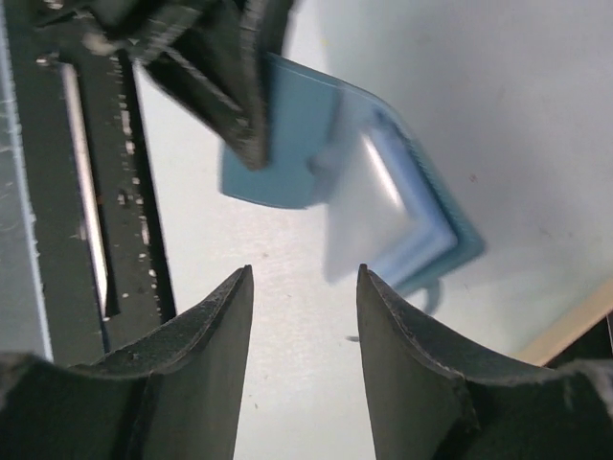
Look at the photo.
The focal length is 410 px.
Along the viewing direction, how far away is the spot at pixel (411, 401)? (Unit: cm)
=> about 7 cm
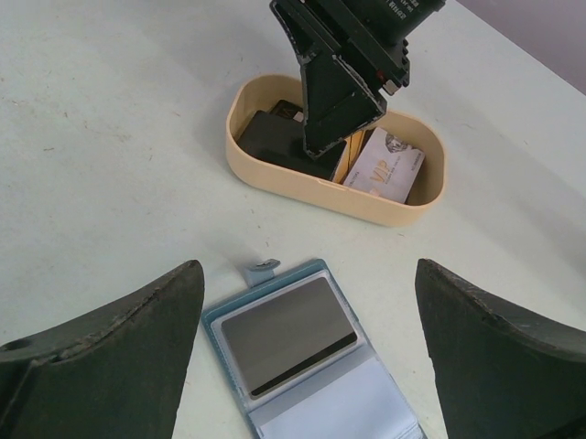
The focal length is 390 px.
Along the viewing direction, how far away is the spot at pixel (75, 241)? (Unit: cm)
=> about 29 cm
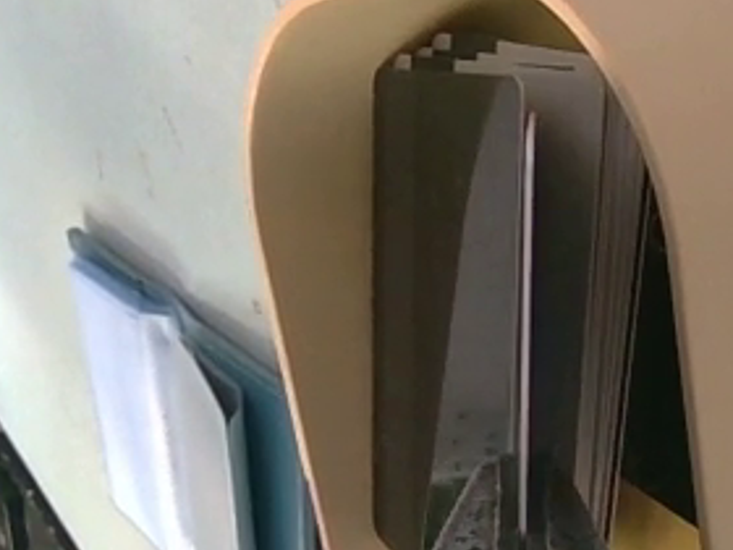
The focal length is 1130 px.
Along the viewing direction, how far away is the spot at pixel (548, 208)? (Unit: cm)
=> about 16 cm
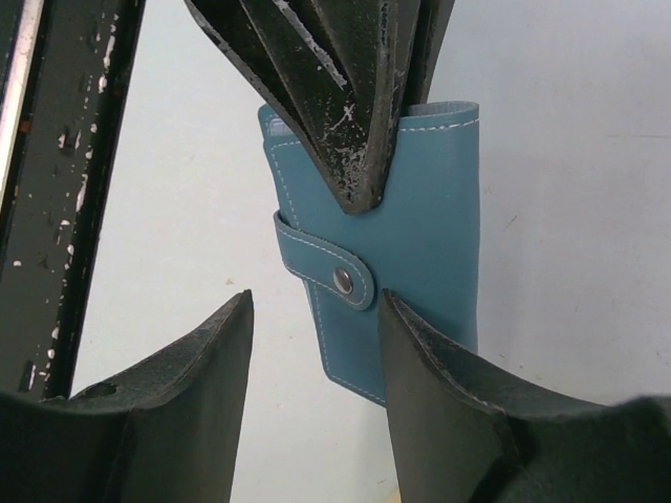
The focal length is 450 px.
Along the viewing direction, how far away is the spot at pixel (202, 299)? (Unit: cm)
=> about 29 cm
